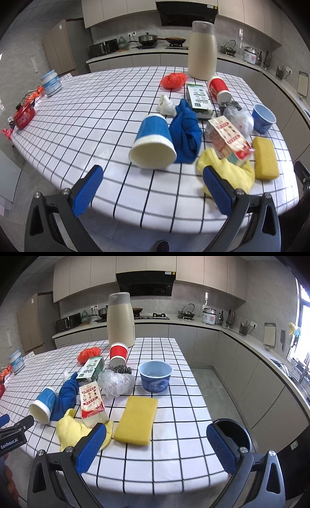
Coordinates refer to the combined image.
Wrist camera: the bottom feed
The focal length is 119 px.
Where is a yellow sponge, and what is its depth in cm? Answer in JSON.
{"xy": [137, 422], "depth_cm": 20.3}
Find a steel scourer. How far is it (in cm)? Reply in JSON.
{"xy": [121, 369], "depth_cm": 31.1}
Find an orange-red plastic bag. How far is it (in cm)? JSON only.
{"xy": [89, 355], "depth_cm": 39.0}
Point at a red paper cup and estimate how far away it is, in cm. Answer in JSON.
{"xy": [119, 355], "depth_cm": 34.6}
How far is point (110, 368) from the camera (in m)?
0.305
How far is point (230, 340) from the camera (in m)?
1.356
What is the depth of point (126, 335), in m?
0.472
